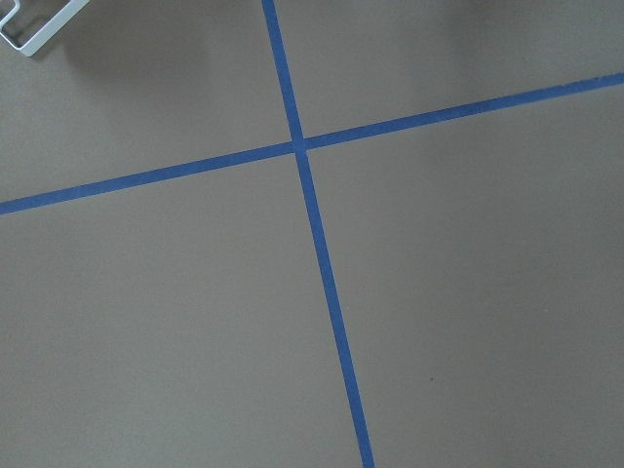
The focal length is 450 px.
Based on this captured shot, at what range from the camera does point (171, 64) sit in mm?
374

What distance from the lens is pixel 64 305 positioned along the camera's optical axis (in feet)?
1.223

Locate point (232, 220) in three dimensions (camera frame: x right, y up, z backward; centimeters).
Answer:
(-6.6, 1.3, -37.7)

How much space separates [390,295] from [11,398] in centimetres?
32.6

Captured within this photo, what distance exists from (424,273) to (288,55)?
0.216 meters

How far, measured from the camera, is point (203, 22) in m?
0.375

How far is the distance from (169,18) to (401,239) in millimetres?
266

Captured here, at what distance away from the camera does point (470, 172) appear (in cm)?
38.3

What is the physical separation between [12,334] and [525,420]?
1.432ft

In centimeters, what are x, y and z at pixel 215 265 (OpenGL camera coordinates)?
(-8.0, -2.5, -37.7)

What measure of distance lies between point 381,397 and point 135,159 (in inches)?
11.26

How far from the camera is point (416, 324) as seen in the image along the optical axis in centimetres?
38.3

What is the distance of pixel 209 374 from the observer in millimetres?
377

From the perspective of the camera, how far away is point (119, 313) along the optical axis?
1.228 feet

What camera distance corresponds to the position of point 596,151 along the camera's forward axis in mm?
386

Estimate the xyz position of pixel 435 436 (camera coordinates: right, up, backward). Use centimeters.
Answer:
(10.5, -17.0, -38.4)

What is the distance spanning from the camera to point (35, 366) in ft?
1.222

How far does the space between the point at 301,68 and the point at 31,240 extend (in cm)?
26.4
